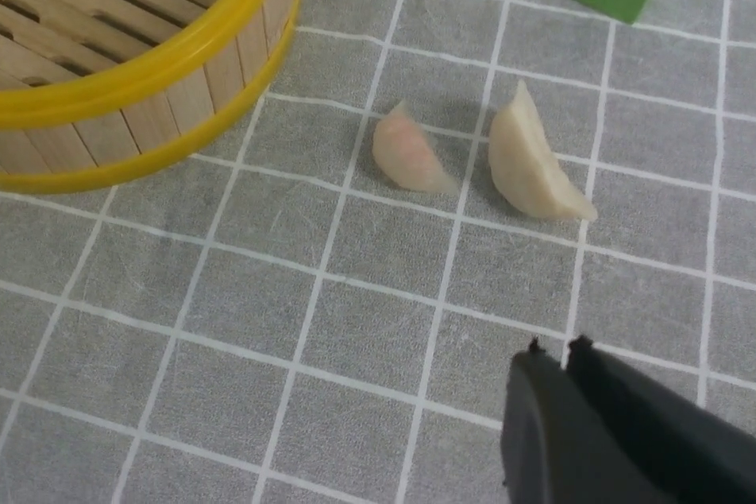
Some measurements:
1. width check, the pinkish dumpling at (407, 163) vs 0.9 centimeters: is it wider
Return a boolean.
true
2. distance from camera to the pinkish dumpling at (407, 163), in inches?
I'd estimate 11.7 inches.
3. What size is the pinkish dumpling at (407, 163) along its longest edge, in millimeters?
About 37 millimeters, I think.
